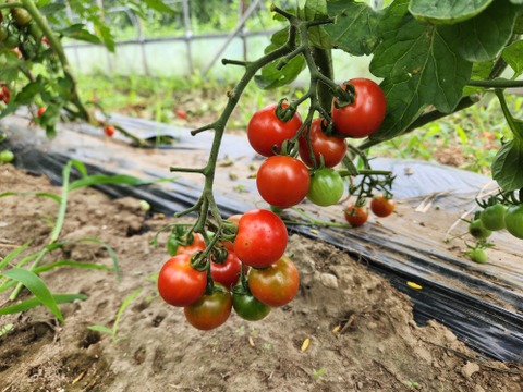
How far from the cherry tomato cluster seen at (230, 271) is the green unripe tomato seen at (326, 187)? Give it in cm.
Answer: 7.3 cm
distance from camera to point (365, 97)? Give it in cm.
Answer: 24.9 cm
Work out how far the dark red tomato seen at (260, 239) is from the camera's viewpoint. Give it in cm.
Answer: 25.6 cm
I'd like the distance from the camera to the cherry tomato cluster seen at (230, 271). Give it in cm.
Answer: 29.3 cm
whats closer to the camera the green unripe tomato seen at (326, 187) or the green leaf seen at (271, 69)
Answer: The green unripe tomato
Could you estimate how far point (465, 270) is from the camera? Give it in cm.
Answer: 39.3 cm
